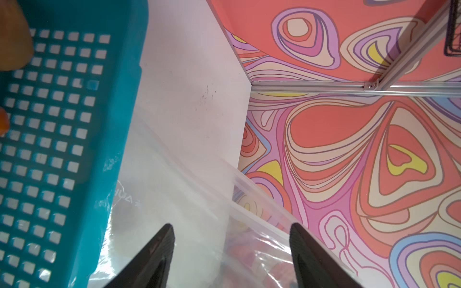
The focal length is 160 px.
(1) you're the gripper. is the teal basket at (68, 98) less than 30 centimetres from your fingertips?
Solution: yes
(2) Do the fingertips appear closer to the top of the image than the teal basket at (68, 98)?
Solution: no
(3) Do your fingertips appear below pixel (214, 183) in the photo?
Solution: yes
